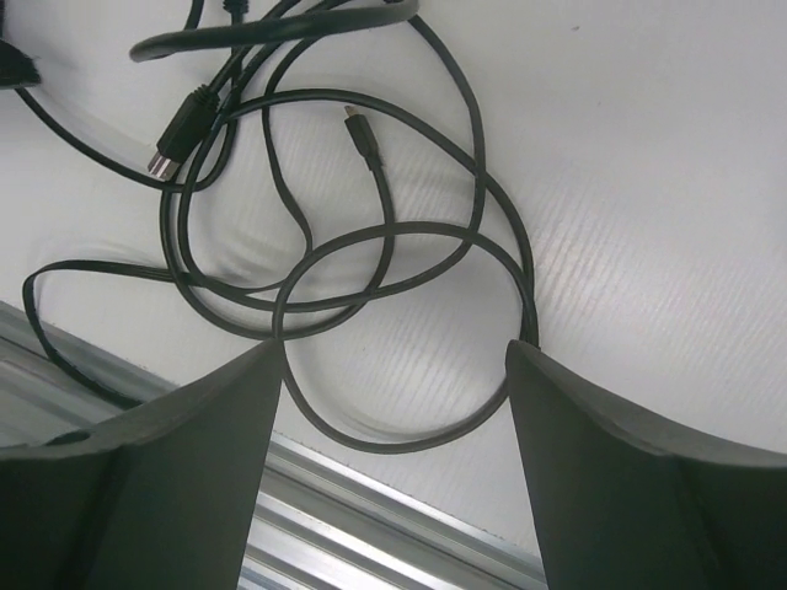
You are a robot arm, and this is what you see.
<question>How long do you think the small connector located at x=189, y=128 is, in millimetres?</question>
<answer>55</answer>
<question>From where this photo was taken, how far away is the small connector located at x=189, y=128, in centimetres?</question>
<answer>24.6</answer>
